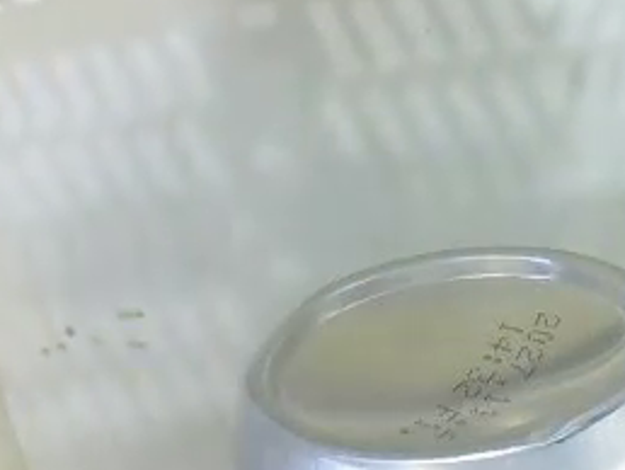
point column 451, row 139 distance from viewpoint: 233 millimetres
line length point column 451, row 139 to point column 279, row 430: 154 millimetres
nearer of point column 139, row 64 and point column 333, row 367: Point column 333, row 367
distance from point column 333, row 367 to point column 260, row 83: 145 millimetres
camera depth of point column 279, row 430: 92 millimetres
